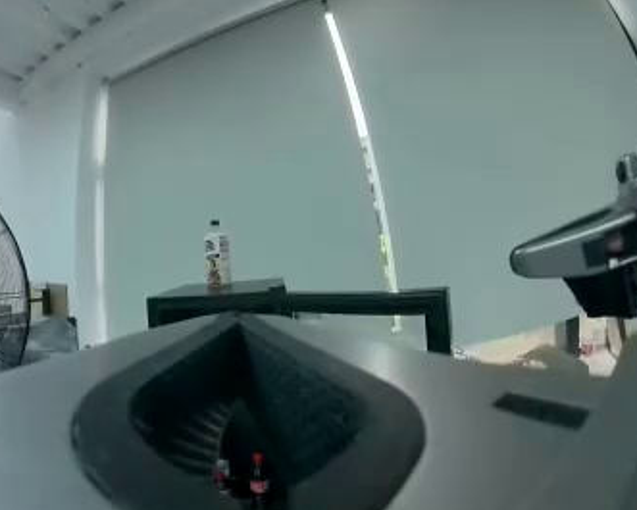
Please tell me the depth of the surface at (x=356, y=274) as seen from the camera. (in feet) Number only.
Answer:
4.7
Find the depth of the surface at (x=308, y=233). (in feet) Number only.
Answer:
4.8
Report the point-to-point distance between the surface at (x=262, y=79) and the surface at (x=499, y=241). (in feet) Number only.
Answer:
4.9
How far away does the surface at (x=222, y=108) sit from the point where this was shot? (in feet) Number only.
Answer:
4.9
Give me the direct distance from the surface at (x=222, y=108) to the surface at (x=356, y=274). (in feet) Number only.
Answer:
4.0
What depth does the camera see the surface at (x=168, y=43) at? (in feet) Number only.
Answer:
4.8
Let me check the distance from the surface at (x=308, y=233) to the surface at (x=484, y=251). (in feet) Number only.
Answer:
2.7
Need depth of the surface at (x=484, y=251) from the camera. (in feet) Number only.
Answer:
4.4
